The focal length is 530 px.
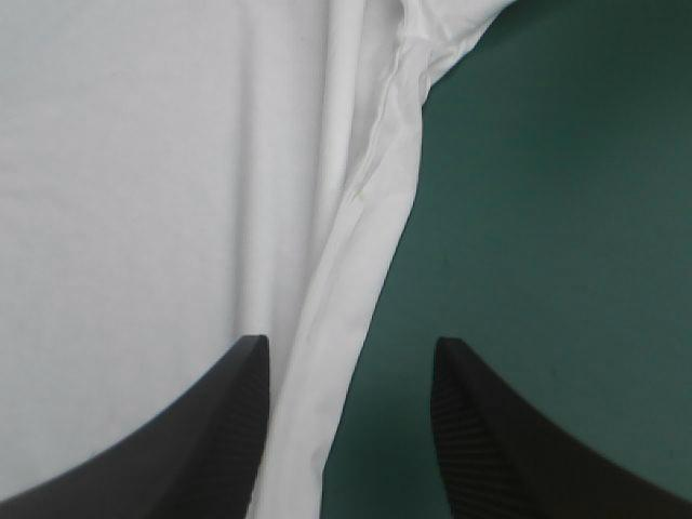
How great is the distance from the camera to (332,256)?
0.29 meters

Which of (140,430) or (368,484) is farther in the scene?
(368,484)

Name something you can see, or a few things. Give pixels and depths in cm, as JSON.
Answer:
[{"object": "long ridge", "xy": [362, 204], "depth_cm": 30.2}]

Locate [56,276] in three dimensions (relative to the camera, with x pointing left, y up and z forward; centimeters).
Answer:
(15.9, -2.3, 29.8)

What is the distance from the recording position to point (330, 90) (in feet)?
1.07

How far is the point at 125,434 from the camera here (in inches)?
10.56

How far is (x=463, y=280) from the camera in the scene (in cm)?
28.6

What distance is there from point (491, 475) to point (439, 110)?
0.27m

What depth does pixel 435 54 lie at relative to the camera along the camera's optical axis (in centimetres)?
33.8

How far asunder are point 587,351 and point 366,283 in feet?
0.38

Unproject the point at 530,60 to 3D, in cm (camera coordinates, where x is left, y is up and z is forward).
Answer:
(-11.4, 10.8, 33.2)

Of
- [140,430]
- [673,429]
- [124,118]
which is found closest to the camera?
[140,430]

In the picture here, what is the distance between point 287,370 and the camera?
0.898ft

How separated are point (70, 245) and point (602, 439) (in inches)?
11.66

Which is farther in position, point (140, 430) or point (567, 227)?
point (567, 227)

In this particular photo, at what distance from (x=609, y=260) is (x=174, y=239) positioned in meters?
0.24

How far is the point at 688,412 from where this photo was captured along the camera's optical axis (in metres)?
0.26

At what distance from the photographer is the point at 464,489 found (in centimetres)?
9.6
